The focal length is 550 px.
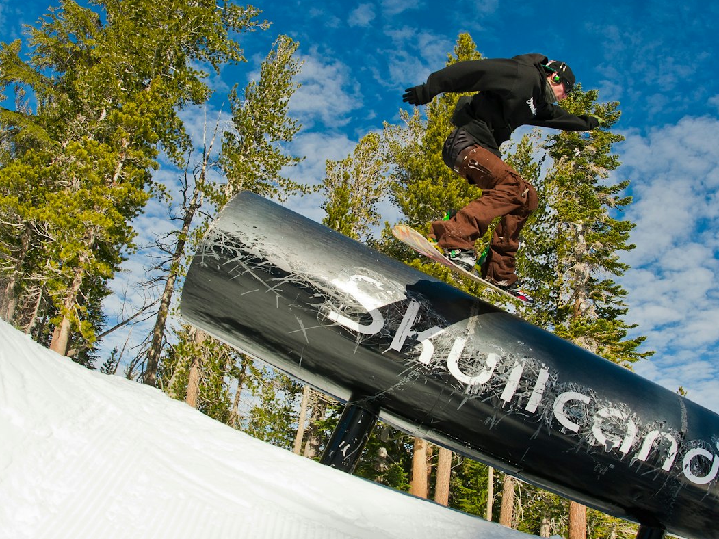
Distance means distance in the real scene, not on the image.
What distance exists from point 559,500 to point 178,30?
23025 millimetres

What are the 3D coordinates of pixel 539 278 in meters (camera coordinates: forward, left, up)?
(21.74, -7.17, -0.33)

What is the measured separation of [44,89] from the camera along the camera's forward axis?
76.6 ft

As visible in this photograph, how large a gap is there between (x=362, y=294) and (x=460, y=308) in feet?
2.64

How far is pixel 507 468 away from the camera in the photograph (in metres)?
4.48

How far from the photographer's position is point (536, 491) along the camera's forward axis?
21.5m

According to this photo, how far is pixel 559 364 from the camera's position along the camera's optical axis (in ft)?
14.3

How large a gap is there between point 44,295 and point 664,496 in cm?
2077

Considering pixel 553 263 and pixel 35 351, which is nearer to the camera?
pixel 35 351

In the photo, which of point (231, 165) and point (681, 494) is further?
point (231, 165)

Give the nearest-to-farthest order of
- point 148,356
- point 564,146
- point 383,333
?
1. point 383,333
2. point 148,356
3. point 564,146

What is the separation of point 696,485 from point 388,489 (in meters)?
2.84

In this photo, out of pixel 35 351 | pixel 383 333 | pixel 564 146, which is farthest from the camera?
pixel 564 146

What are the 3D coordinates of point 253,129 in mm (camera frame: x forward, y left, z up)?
(19316, 3630, 4860)

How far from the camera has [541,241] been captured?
2179cm

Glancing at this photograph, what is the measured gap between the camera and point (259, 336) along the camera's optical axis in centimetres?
426

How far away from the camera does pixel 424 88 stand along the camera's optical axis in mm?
4378

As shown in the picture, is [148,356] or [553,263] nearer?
[148,356]

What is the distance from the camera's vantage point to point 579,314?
2020 cm

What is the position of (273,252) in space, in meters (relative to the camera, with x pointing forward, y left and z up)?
(4.18, 0.63, 0.13)

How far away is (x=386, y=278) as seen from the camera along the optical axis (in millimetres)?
4231

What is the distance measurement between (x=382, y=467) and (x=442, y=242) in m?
18.8

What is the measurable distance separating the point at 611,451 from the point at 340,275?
2.56 meters
